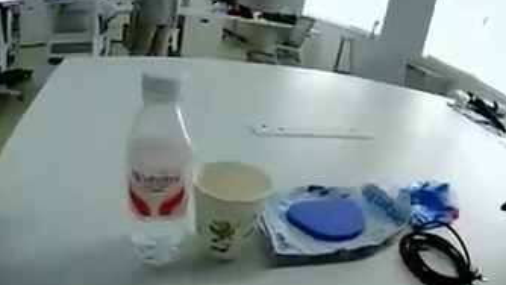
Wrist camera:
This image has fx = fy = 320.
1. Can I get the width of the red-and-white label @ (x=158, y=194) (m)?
0.047
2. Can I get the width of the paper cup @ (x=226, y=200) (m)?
0.058
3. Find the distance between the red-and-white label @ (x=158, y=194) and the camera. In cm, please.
24.3
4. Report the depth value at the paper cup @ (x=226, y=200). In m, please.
0.267
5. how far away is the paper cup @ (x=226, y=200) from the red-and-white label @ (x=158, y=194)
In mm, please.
58
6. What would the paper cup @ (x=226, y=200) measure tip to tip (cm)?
9.4
